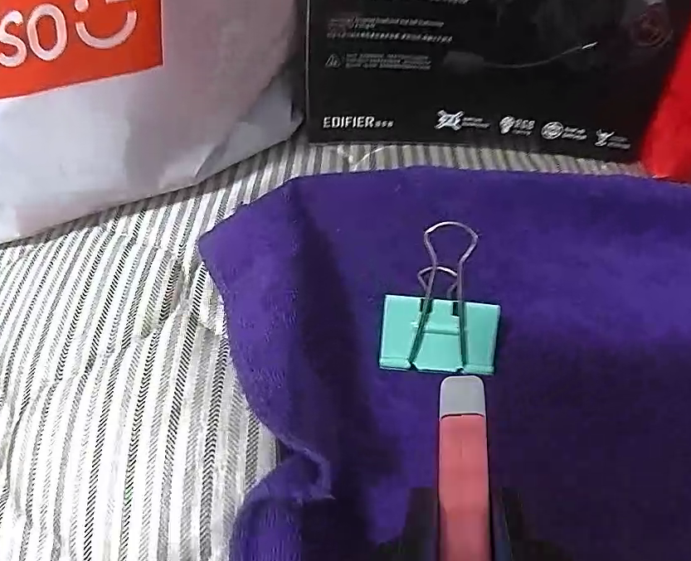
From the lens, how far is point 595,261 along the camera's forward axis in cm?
22.0

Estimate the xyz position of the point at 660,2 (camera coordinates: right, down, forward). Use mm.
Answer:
(157, -164, 212)

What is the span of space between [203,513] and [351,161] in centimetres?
20.3

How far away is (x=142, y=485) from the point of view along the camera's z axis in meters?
0.164

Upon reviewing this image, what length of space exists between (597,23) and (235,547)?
0.288 m

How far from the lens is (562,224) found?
0.720 ft

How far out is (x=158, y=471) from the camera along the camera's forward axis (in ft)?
0.548

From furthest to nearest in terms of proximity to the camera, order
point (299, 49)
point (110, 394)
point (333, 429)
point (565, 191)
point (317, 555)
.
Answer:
point (299, 49), point (565, 191), point (110, 394), point (333, 429), point (317, 555)

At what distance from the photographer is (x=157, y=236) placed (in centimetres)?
25.3

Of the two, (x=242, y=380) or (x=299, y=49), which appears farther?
(x=299, y=49)

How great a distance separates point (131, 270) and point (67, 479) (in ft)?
0.345

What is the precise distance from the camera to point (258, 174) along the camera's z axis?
28.3cm

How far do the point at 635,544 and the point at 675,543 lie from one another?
1.7 centimetres

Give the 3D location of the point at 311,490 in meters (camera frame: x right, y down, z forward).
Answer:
(-0.010, 0.051, 0.119)

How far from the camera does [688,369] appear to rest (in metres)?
0.178

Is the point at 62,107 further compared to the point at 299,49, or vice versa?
the point at 299,49

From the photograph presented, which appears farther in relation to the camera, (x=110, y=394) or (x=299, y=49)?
(x=299, y=49)

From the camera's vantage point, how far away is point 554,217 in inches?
8.62

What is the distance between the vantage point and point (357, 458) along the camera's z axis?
158 millimetres

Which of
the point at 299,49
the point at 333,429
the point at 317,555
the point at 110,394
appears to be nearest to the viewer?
the point at 317,555

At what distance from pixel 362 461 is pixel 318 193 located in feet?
0.356

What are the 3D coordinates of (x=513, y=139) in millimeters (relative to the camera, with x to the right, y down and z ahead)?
(97, -89, 290)

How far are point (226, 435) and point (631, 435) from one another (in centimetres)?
15.0
